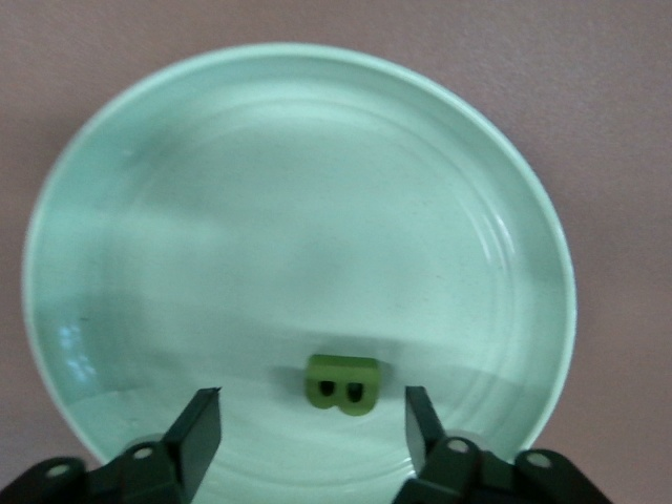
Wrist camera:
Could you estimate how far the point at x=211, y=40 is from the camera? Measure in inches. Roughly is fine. 6 in
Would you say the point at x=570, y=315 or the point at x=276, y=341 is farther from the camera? the point at x=276, y=341
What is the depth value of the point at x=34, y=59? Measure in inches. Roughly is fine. 6 in
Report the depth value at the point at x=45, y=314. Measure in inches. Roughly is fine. 6 in
